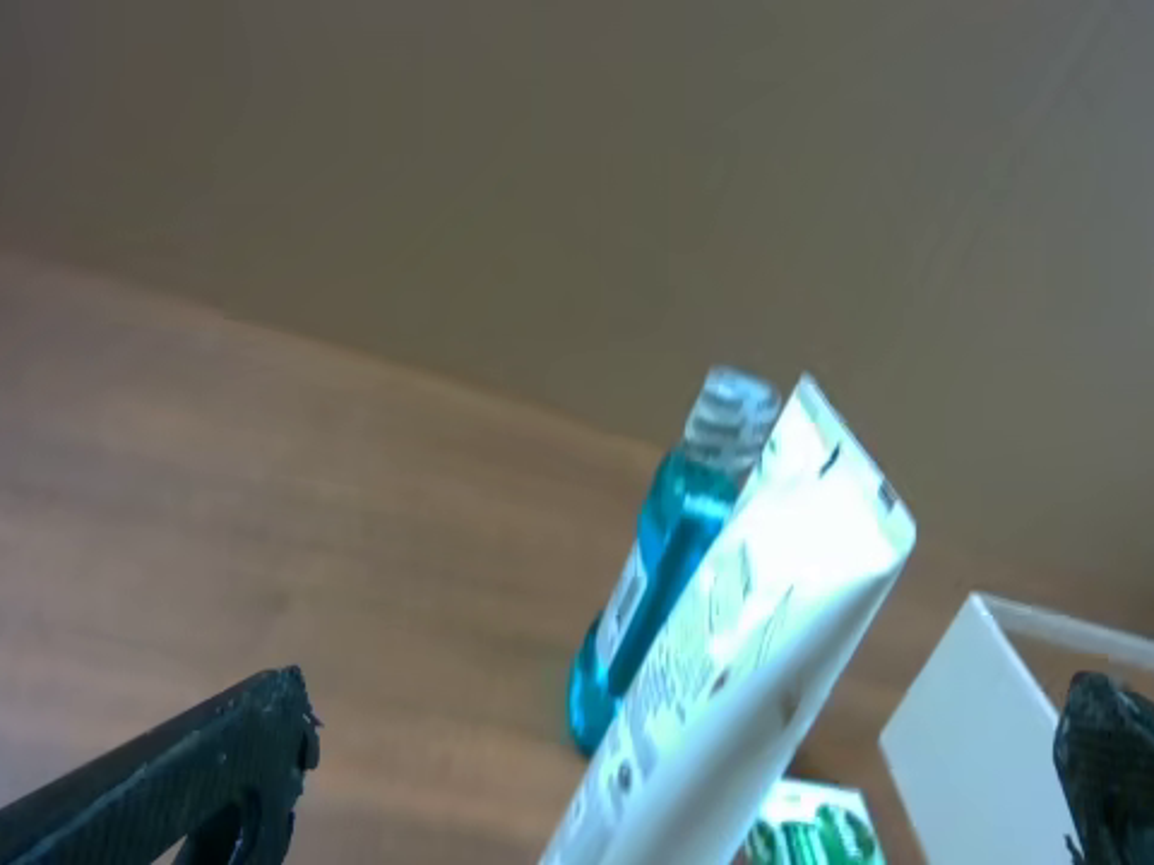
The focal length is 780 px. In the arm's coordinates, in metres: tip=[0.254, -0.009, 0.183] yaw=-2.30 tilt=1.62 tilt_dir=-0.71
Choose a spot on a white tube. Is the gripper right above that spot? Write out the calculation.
White tube: pixel (734, 635)
Going straight down, the gripper lands: below the picture
Offset right in the picture ~ 0.026 m
Offset up in the picture ~ 0.067 m
Picture right, in the arm's axes = (cos(yaw), sin(yaw)) = (cos(-2.30), sin(-2.30)) = (-0.666, -0.746)
Picture up, in the arm's axes = (-sin(yaw), cos(yaw)) = (0.746, -0.666)
Move = offset right * picture right + offset up * picture up = 0.026 * (-0.666, -0.746) + 0.067 * (0.746, -0.666) = (0.033, -0.064) m
New position = tip + move = (0.254, -0.009) + (0.033, -0.064) = (0.287, -0.073) m
Distance to move = sqrt(0.033**2 + (-0.064)**2) = 0.072 m
Lined up (within 0.02 m)? 0.072 >= 0.02, so no
